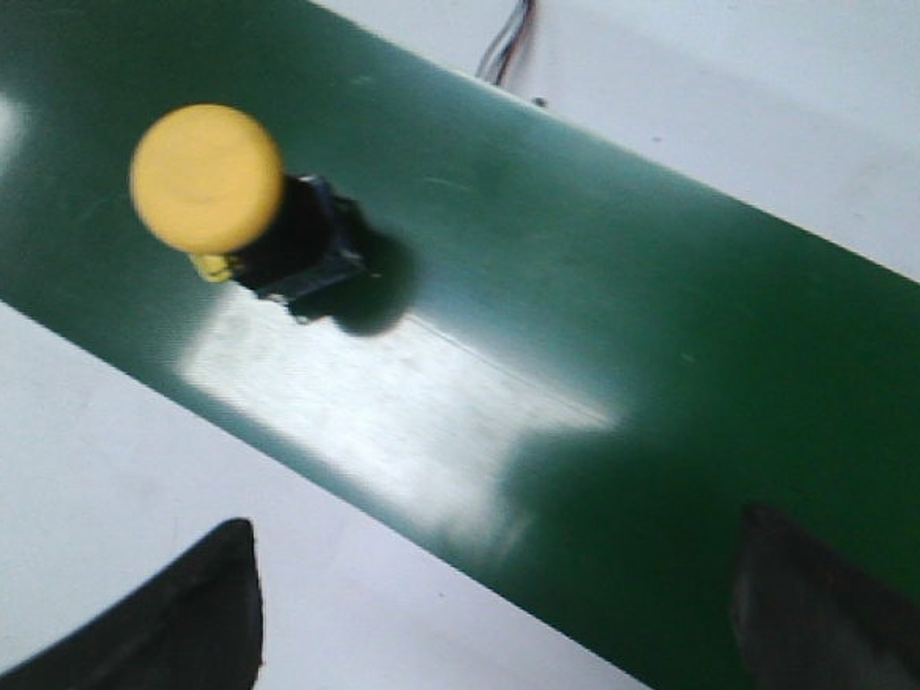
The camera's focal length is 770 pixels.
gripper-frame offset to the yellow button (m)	left by 0.059, up by 0.053, forward by 0.058
